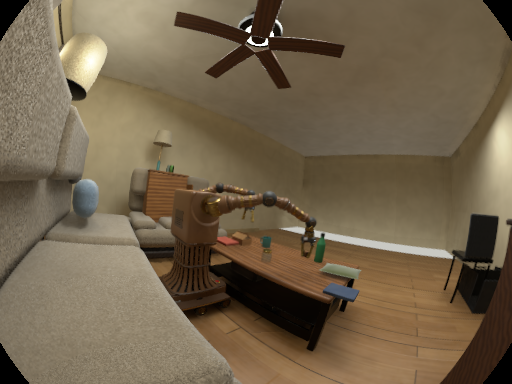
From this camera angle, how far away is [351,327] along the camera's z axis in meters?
0.949

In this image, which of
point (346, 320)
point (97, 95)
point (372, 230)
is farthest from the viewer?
point (372, 230)

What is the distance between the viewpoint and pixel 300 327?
2.821 feet

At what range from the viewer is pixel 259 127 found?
4390 millimetres

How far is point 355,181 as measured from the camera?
517.6 cm

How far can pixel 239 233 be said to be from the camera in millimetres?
1707

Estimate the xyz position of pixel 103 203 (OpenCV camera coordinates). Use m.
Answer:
(-2.551, 0.192, 2.226)

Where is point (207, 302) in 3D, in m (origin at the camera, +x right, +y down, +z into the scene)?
(-0.340, 0.775, 1.059)

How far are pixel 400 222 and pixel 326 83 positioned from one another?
4456 millimetres

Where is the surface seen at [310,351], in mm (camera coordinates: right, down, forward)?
(334, 979, 752)

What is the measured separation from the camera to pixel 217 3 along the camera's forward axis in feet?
3.292

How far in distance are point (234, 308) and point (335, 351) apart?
835 millimetres

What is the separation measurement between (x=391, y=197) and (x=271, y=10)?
5.471 m

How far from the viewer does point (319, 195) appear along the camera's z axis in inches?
238.27

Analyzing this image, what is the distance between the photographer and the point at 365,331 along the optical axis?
2.840 feet

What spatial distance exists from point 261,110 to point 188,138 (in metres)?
1.597

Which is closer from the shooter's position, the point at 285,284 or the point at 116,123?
the point at 285,284

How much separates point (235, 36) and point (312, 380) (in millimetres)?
2393

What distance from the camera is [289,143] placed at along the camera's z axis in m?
5.365

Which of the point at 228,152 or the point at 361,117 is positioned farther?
the point at 228,152

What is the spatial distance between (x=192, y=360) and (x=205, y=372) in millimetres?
43

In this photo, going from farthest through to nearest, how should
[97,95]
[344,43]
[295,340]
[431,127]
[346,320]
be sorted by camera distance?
[431,127] > [97,95] > [344,43] > [346,320] > [295,340]

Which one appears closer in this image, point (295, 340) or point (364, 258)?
point (295, 340)
